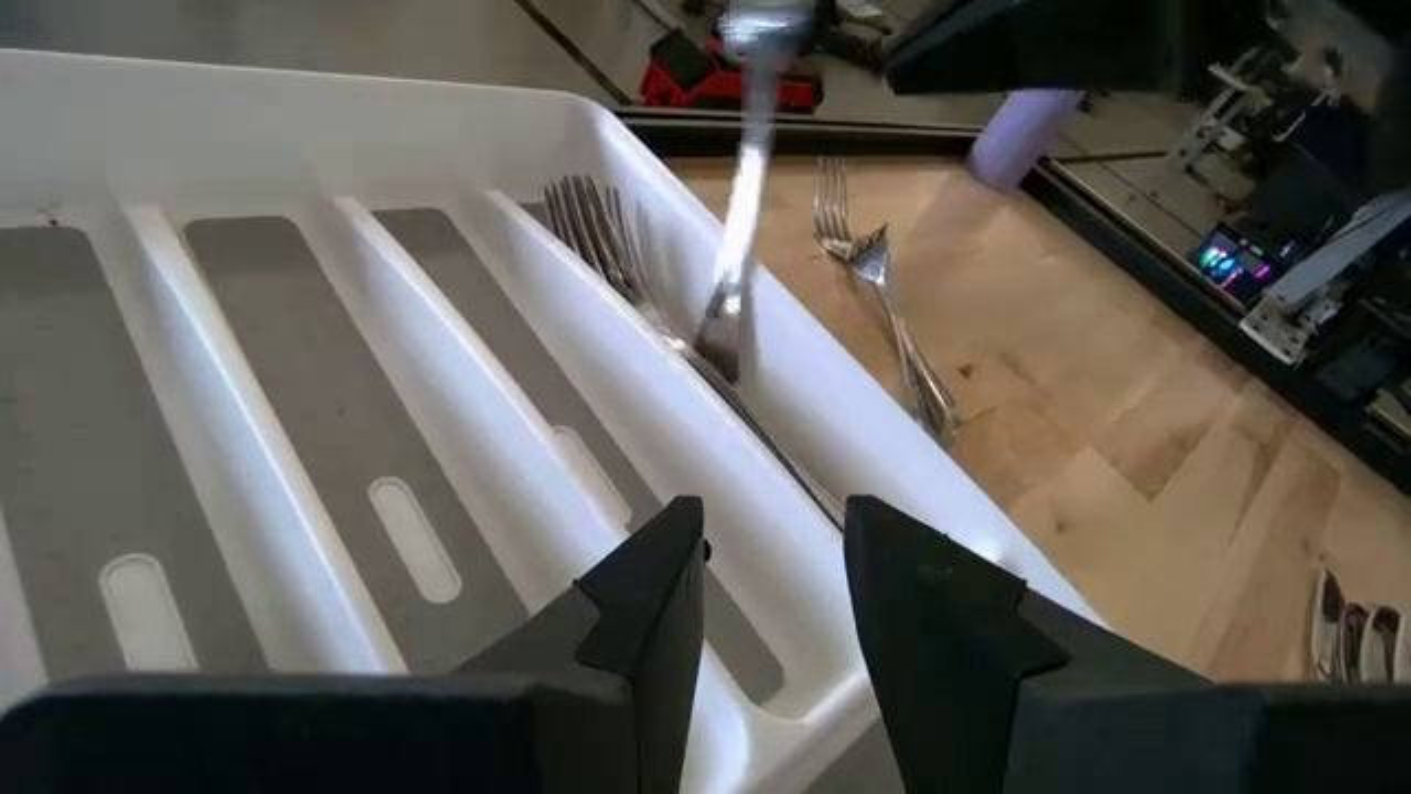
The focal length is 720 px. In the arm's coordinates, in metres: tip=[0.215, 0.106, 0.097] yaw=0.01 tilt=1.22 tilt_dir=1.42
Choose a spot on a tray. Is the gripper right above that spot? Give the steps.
Tray: at (356, 420)
Going straight down, the gripper lands at: (576, 779)
Offset right in the image ≈ -0.085 m
Offset up in the image ≈ 0.093 m
Image right, in the arm's axes = (cos(yaw), sin(yaw)) = (cos(0.01), sin(0.01)) = (1.000, 0.010)
Image up, in the arm's axes = (-sin(yaw), cos(yaw)) = (-0.010, 1.000)
Move = offset right × image right + offset up × image up = -0.085 × (1.000, 0.010) + 0.093 × (-0.010, 1.000) = (-0.086, 0.092) m
New position = tip + move = (0.215, 0.106) + (-0.086, 0.092) = (0.129, 0.198) m
Distance to move = √((-0.086)² + 0.092²) = 0.126 m
Lined up (within 0.02 m)? 0.126 ≥ 0.02, so no
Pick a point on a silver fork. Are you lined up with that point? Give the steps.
Silver fork: at (865, 254)
Going straight down, the gripper lands at: (576, 779)
Offset right in the image ≈ 0.136 m
Offset up in the image ≈ 0.325 m
Image right, in the arm's axes = (cos(yaw), sin(yaw)) = (cos(0.01), sin(0.01)) = (1.000, 0.010)
Image up, in the arm's axes = (-sin(yaw), cos(yaw)) = (-0.010, 1.000)
Move = offset right × image right + offset up × image up = 0.136 × (1.000, 0.010) + 0.325 × (-0.010, 1.000) = (0.133, 0.326) m
New position = tip + move = (0.215, 0.106) + (0.133, 0.326) = (0.348, 0.432) m
Distance to move = √(0.133² + 0.326²) = 0.352 m
Lined up (within 0.02 m)? 0.352 ≥ 0.02, so no
